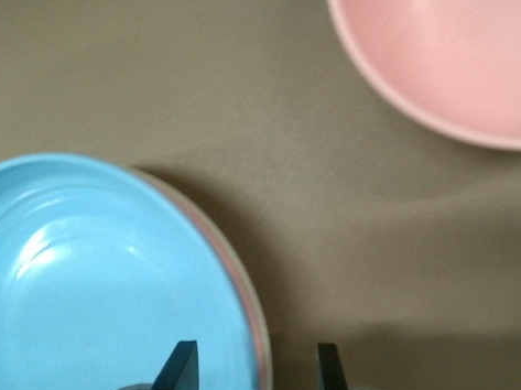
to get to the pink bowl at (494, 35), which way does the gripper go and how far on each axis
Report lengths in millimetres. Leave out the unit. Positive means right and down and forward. [+96, -130, +24]
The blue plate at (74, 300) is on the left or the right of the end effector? left
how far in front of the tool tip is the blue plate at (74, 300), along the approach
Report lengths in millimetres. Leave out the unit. 62
